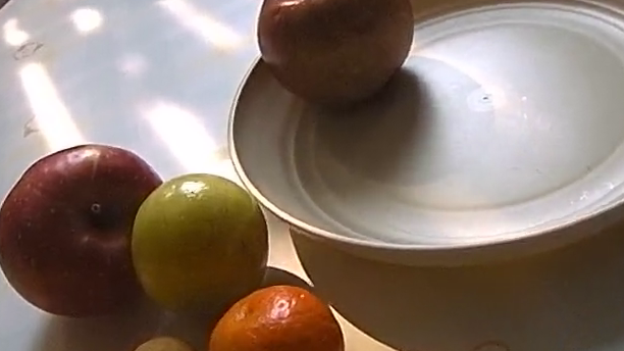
Q: After turning the image 90 degrees clockwise, is the red apple seen at column 68, row 231 above or below the small green apple seen at column 199, row 241?
A: above
Q: If a person described the small green apple seen at column 199, row 241 as being to the left of the red apple seen at column 68, row 231 here, did they make an error?
A: yes
Q: Were the photo reflected across its vertical midline, where would the cream plate seen at column 549, row 157 end up, right or left?
A: left
